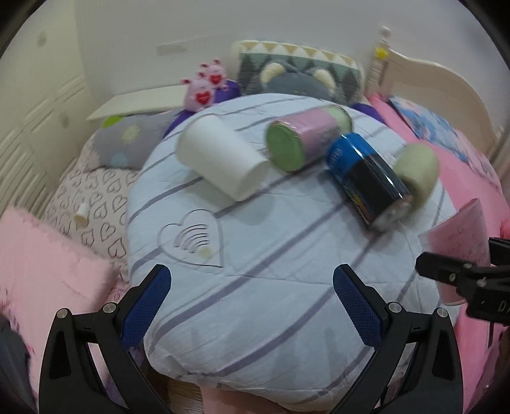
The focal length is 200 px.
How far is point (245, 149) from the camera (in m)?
0.18
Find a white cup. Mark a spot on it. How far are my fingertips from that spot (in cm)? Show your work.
Where the fingertips would meet: at (250, 260), depth ≈ 13.1 cm
White cup: at (207, 147), depth ≈ 18.3 cm
Ahead = object depth − fingertip depth = 18.3 − 13.1 = 5.2 cm
Right of the fingertips ≈ -4.2 cm
Down from the fingertips ≈ -9.5 cm
Straight-line distance = √(ahead² + right² + down²) = √(5.2² + (-4.2)² + (-9.5)²) = 11.6 cm
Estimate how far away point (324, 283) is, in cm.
15.9
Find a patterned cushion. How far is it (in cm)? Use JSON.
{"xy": [255, 53], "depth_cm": 78.1}
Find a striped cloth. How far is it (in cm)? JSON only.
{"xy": [252, 315], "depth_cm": 14.2}
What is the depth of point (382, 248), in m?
0.18
